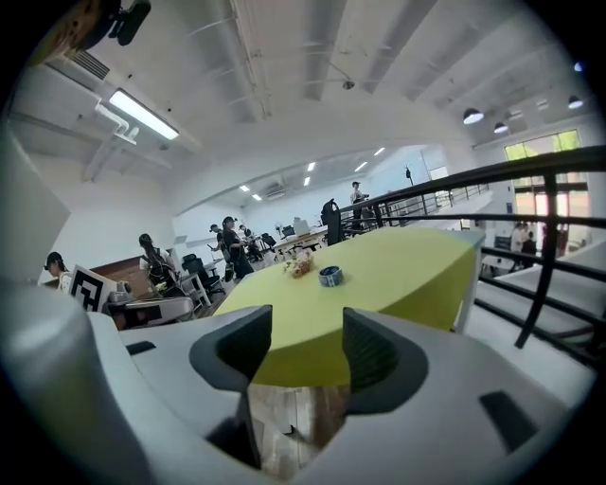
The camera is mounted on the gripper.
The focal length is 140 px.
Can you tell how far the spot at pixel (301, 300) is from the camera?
about 1.5 ft
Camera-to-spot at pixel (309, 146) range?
about 8.6 ft
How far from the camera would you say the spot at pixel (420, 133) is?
about 9.0 ft
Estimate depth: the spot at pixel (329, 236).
about 5.9 ft
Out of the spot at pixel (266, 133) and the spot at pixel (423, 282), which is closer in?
the spot at pixel (423, 282)
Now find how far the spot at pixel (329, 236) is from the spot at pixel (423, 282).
about 4.9 ft
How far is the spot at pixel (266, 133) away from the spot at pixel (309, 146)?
about 3.0 ft
